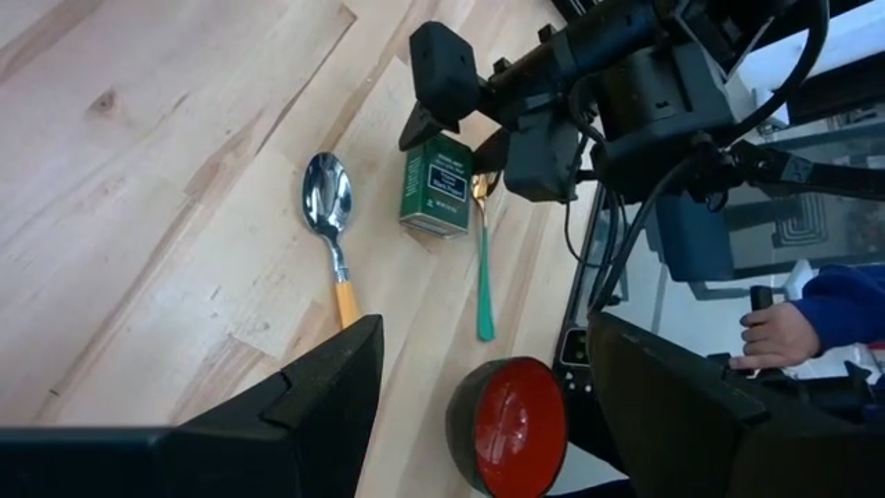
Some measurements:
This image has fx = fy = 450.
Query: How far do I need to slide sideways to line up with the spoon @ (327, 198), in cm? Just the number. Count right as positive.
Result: -9.9
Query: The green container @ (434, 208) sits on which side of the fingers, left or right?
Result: left
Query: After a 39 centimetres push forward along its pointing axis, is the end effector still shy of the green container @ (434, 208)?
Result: no
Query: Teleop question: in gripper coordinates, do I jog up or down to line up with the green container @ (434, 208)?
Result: down
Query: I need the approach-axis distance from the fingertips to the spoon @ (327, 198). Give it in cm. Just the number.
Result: 22.7
